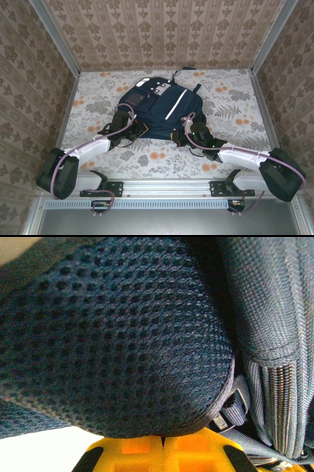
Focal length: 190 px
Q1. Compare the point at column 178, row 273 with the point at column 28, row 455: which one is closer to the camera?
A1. The point at column 178, row 273 is the nearer one.

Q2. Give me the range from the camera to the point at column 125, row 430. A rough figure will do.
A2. Maybe 6 centimeters.

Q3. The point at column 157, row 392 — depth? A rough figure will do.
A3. 6 centimeters.

